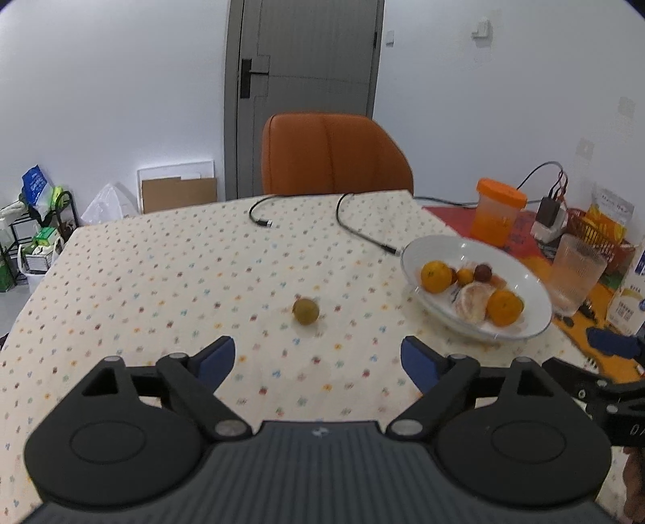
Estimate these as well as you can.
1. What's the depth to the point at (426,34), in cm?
101.1cm or so.
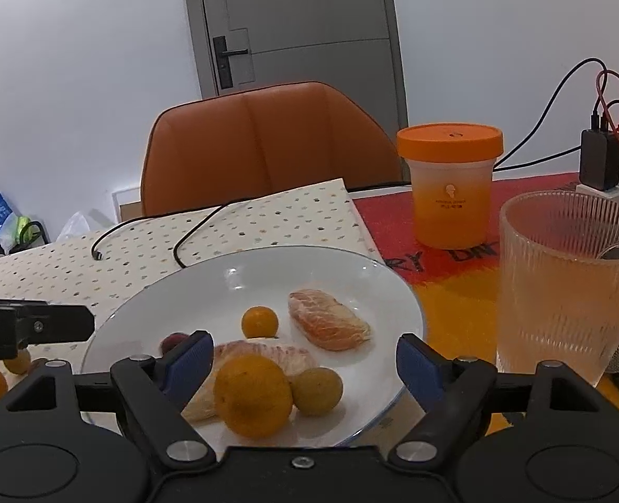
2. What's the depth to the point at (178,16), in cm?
136.8cm or so.
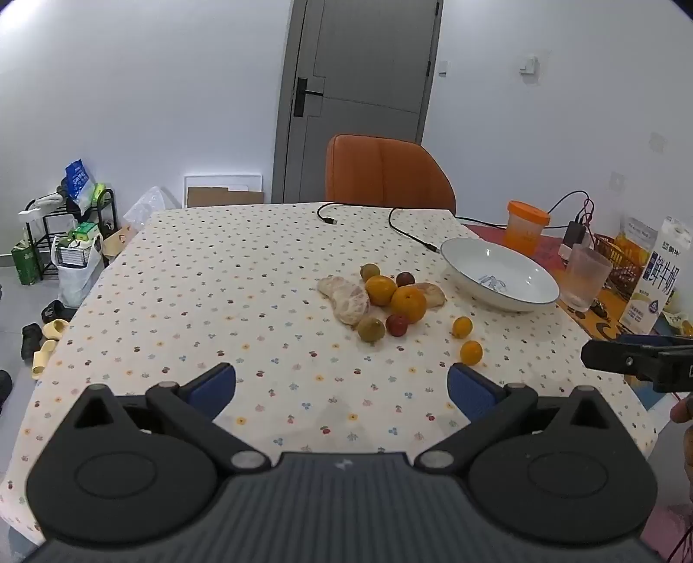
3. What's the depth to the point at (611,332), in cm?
40.3cm or so.
